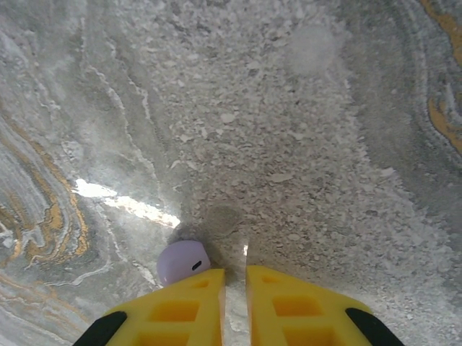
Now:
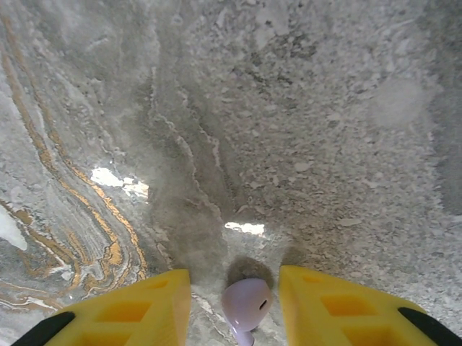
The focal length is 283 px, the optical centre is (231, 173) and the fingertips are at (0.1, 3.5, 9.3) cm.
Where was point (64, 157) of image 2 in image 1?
[3, 112]
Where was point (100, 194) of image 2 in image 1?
[39, 151]
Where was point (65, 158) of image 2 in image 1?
[3, 112]
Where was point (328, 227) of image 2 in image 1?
[260, 183]
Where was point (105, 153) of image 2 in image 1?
[41, 107]
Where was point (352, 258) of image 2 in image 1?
[288, 218]
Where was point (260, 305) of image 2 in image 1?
[193, 266]
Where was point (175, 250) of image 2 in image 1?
[113, 211]
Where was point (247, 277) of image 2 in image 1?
[185, 240]
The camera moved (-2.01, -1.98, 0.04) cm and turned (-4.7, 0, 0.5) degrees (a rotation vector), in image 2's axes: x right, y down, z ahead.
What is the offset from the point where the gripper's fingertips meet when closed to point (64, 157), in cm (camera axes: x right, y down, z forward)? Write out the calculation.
In image 1: (3, 112)
Lens distortion: small
With the camera's turn undone = (3, 112) rotated by (4.7, 0, -0.5) degrees = (-2, 89)
Parallax in y = 89 − 157 = -68 px
Pixels from centre = 89 − 173 = -84 px
Depth = (focal length × move down − pixels from centre × move ahead) ÷ parallax = (283 × (-1.98) − (-84) × 0.04) ÷ (-68) = (-560.34 − (-3.36)) ÷ (-68) = -556.98 ÷ (-68) = 8.2 cm
Right of the camera = (x − centre x) × depth ÷ focal length = (64 − 231) × 8.2 ÷ 283 = -4.8 cm
Down from the camera = (y − centre y) × depth ÷ focal length = (157 − 173) × 8.2 ÷ 283 = -0.5 cm
Offset = (right, down, depth) − fingertips = (-4.8, -0.5, 8.2) − (0.1, 3.5, 9.3) = (-4.9, -4.0, -1.1) cm
Between the fingers? no
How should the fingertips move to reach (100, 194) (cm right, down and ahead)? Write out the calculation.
In image 1: (39, 151)
Lens distortion: small
With the camera's turn undone = (39, 151) rotated by (4.7, 0, -0.5) degrees = (37, 129)
Parallax in y = 129 − 194 = -65 px
Pixels from centre = 129 − 173 = -44 px
Depth = (focal length × move down − pixels from centre × move ahead) ÷ parallax = (283 × (-1.98) − (-44) × 0.04) ÷ (-65) = (-560.34 − (-1.76)) ÷ (-65) = -558.58 ÷ (-65) = 8.6 cm
Right of the camera = (x − centre x) × depth ÷ focal length = (100 − 231) × 8.6 ÷ 283 = -4.0 cm
Down from the camera = (y − centre y) × depth ÷ focal length = (194 − 173) × 8.6 ÷ 283 = 0.6 cm
Offset = (right, down, depth) − fingertips = (-4.0, 0.6, 8.6) − (0.1, 3.5, 9.3) = (-4.1, -2.9, -0.7) cm
Between the fingers? no
